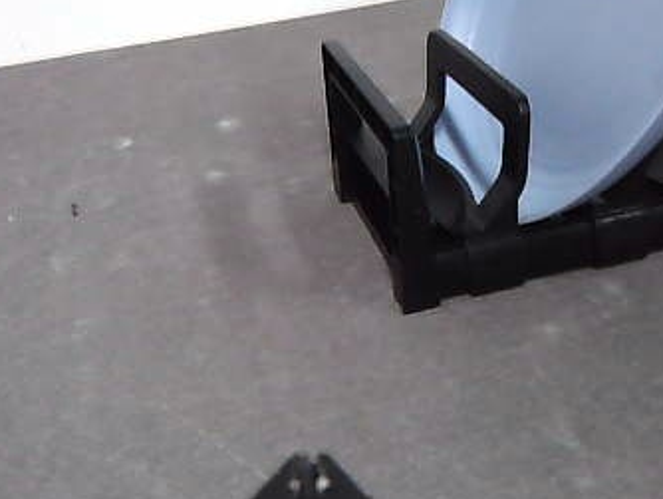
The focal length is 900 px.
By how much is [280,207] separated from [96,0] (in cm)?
33.8

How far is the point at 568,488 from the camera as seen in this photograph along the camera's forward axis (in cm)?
27.8

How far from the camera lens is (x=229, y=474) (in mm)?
296

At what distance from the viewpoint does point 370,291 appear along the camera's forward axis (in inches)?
15.13

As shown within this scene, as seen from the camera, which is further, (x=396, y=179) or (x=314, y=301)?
(x=314, y=301)

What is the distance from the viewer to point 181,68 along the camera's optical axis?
0.658 m

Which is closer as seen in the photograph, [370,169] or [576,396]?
[576,396]

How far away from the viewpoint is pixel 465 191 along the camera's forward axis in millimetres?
397

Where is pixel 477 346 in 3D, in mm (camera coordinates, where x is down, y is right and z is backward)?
(37, 56, -344)

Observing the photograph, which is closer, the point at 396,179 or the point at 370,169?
the point at 396,179

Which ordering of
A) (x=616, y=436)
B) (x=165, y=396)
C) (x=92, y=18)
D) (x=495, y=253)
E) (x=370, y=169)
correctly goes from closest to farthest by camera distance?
(x=616, y=436), (x=165, y=396), (x=495, y=253), (x=370, y=169), (x=92, y=18)

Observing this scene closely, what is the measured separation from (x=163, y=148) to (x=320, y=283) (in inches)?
7.47

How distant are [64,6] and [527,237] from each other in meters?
0.473

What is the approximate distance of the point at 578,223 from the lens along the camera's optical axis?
1.224 feet

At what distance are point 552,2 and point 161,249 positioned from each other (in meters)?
0.214

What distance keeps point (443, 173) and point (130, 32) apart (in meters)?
0.398

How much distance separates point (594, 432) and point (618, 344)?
0.165ft

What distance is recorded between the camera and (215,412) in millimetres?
324

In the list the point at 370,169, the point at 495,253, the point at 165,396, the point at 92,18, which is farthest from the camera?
the point at 92,18

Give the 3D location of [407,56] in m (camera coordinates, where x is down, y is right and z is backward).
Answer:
(-0.132, 0.052, -0.629)

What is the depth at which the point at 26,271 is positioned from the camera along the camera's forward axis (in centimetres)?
42.7

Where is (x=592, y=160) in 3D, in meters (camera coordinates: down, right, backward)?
(-0.035, 0.104, -0.364)

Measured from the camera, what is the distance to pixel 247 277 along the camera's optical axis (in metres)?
0.403
